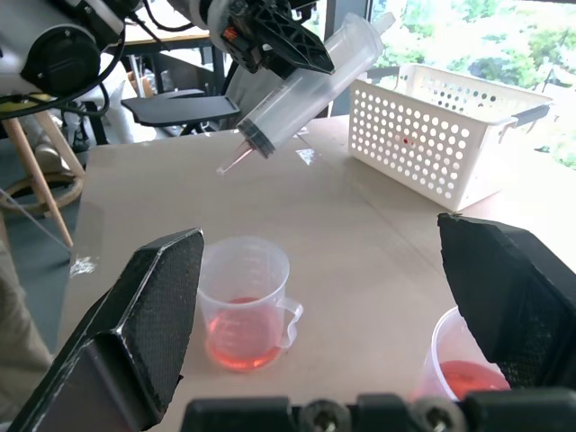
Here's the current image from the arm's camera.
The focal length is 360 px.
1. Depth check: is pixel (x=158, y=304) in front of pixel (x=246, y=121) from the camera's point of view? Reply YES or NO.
YES
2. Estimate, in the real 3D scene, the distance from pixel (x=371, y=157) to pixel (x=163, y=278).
Around 52.8 centimetres, point to point.
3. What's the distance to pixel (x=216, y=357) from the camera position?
Looks like 29.3 centimetres.
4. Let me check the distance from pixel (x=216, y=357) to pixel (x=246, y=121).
About 19.8 centimetres apart.
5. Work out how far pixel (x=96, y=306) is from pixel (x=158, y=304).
Close to 1.2 centimetres.
